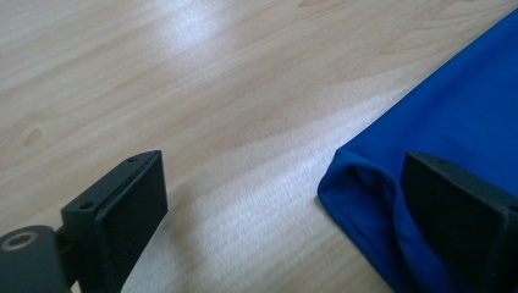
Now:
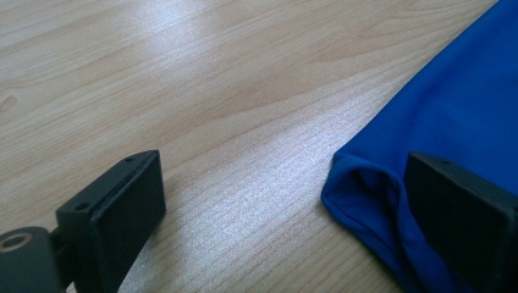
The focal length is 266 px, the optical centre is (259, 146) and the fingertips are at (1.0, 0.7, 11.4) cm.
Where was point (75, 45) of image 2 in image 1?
[93, 74]
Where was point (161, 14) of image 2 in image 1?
[176, 36]
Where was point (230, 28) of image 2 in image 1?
[244, 49]
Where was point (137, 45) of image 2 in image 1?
[152, 72]
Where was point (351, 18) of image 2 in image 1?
[371, 32]
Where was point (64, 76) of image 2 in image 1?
[84, 106]
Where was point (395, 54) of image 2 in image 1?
[419, 71]
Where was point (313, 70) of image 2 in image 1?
[330, 92]
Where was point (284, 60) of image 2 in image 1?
[299, 82]
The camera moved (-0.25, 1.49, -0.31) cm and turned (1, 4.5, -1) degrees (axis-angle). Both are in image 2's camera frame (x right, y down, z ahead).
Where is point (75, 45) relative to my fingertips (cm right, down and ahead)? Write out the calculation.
Same point in image 1: (93, 74)
Lens distortion: small
Without the rotation = (93, 74) rotated by (-1, -4.5, 1) degrees = (65, 72)
Shift in y = 72 - 45 = 27 px
Pixels from centre = 72 - 146 = -74 px
Depth = (focal length * move down - pixels from centre * move ahead) / shift = (266 * 1.49 - (-74) * (-0.31)) / 27 = (396.34 - 22.94) / 27 = 373.4 / 27 = 13.8 cm
Right of the camera ~ -9.7 cm
Down from the camera ~ -5.3 cm
Offset = (right, down, depth) - fingertips = (-9.7, -5.3, 13.8) - (1.0, 0.7, 11.4) = (-10.7, -6.0, 2.4) cm
Between the fingers? no
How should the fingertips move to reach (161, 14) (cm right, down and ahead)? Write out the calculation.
Same point in image 1: (176, 36)
Lens distortion: small
Without the rotation = (176, 36) rotated by (-1, -4.5, 1) degrees = (155, 37)
Shift in y = 37 - 14 = 23 px
Pixels from centre = 37 - 146 = -109 px
Depth = (focal length * move down - pixels from centre * move ahead) / shift = (266 * 1.49 - (-109) * (-0.31)) / 23 = (396.34 - 33.79) / 23 = 362.55 / 23 = 15.8 cm
Right of the camera = (x - centre x) * depth / focal length = (161 - 259) * 15.8 / 266 = -5.8 cm
Down from the camera = (y - centre y) * depth / focal length = (14 - 146) * 15.8 / 266 = -7.8 cm
Offset = (right, down, depth) - fingertips = (-5.8, -7.8, 15.8) - (1.0, 0.7, 11.4) = (-6.8, -8.5, 4.4) cm
Between the fingers? no
